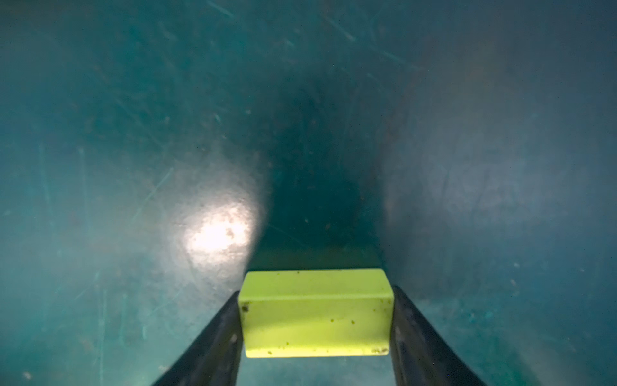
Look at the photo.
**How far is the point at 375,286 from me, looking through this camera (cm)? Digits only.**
8.6

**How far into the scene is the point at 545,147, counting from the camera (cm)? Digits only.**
8.4

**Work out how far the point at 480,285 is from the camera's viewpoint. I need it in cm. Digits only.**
10.1

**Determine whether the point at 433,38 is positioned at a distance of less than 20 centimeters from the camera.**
yes

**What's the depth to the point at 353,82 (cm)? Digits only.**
7.7

